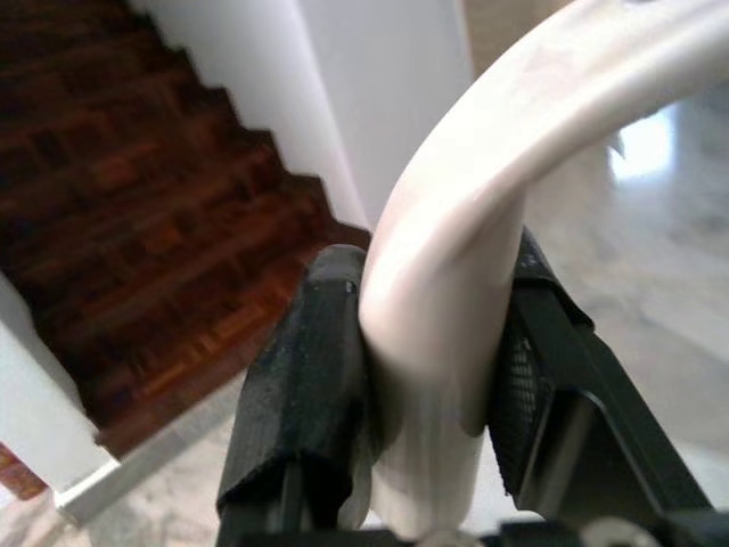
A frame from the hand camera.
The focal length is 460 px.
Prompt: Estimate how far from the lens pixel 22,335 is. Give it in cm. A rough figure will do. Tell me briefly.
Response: The distance between the lens and pixel 22,335 is 98 cm.

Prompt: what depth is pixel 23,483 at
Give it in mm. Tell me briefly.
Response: From where the picture was taken, pixel 23,483 is about 1146 mm away.

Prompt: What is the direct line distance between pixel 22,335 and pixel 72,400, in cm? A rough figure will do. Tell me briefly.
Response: The segment joining pixel 22,335 and pixel 72,400 has a length of 17 cm.

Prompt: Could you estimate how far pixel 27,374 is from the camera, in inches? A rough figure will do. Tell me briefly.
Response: Pixel 27,374 lies at roughly 36 in from the camera.

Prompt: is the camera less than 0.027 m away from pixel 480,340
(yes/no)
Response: no

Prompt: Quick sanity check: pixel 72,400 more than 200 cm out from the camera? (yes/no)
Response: no

